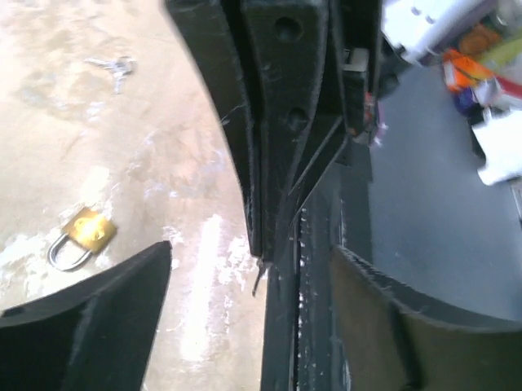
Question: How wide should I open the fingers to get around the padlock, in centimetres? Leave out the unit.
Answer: 3.5

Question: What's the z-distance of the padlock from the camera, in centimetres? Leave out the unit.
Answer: 29.1

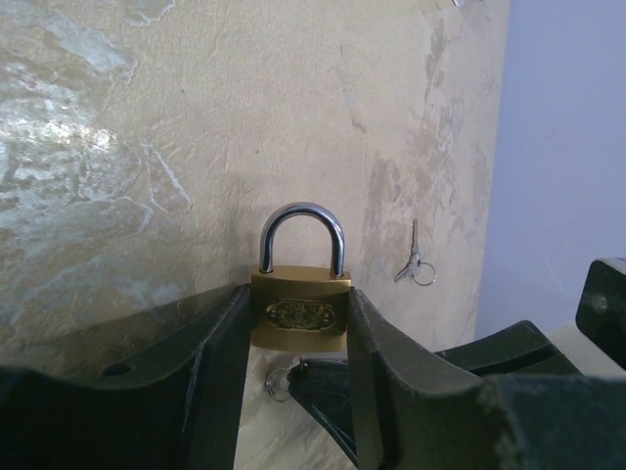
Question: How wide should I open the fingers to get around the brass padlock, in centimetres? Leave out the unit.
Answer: 3.7

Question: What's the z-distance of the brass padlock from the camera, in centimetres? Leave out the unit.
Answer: 14.0

